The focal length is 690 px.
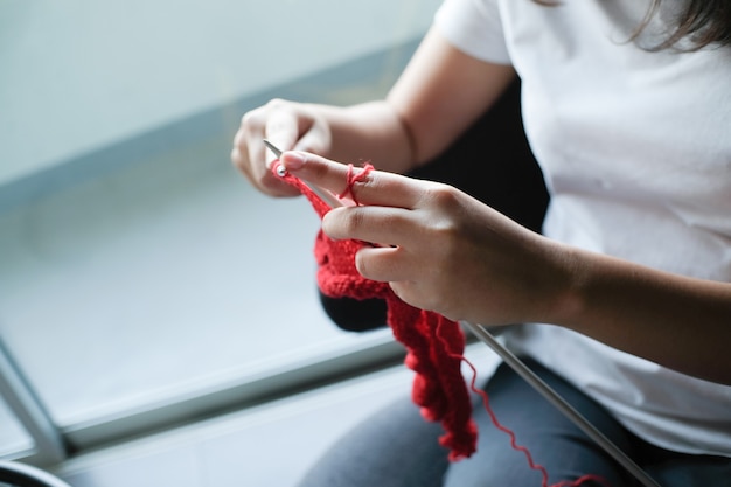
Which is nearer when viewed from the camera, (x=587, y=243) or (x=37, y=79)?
(x=587, y=243)

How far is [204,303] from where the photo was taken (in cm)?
158

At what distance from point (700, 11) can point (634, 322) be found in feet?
0.85

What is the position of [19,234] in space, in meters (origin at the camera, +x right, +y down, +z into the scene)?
(-0.80, -0.02, 1.59)

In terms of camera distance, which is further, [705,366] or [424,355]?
[424,355]

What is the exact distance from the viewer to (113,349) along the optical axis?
1514 mm

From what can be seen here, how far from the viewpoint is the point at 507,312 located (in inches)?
20.7

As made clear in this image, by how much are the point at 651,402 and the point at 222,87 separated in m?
1.02

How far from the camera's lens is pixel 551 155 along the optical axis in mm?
700

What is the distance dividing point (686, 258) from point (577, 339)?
0.14 meters

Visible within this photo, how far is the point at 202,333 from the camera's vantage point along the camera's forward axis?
1551mm

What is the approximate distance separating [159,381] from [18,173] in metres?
0.51

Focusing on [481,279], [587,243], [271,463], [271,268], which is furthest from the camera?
[271,268]

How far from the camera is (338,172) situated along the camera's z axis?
1.69 ft

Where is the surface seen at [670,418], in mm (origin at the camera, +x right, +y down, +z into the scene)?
(288, 165, 652)

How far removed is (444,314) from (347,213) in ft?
0.37

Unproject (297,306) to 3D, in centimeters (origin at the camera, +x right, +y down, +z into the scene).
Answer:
(-16, 14, 157)

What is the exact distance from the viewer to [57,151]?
137 centimetres

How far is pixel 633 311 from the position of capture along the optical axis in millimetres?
542

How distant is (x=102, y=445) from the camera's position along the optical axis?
1372mm

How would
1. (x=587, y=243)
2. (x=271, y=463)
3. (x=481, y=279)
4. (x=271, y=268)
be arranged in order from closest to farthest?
(x=481, y=279)
(x=587, y=243)
(x=271, y=463)
(x=271, y=268)

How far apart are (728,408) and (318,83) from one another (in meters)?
1.03
